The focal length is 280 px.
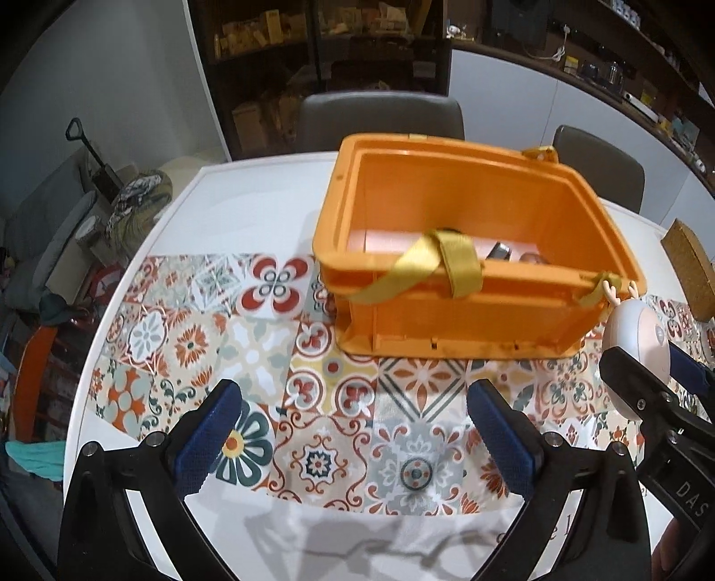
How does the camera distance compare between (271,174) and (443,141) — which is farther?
(271,174)

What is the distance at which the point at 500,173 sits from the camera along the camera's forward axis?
0.257 metres

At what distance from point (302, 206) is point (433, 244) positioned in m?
0.324

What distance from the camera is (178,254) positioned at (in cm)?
38.9

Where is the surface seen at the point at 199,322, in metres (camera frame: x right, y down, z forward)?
(-0.199, 0.024, 0.315)

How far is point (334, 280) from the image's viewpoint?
17.9cm

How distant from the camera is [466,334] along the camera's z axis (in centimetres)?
25.0

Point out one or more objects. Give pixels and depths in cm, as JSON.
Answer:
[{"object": "white tabletop", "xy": [268, 201], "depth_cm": 43.9}, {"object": "orange crate", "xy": [468, 313], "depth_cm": 20.7}]

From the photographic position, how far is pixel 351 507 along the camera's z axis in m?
0.201

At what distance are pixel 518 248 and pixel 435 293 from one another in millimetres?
251

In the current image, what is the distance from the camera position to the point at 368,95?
0.474 meters

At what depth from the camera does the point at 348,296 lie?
0.182 m

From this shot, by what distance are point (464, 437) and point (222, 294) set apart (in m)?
0.334

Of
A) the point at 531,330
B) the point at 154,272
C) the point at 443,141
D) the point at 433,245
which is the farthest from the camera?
the point at 154,272

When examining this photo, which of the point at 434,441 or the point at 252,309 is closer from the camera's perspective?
the point at 434,441

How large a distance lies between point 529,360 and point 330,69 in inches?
53.16

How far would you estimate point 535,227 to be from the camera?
1.020 feet

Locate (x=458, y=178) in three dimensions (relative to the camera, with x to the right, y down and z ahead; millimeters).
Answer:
(119, -143, 274)
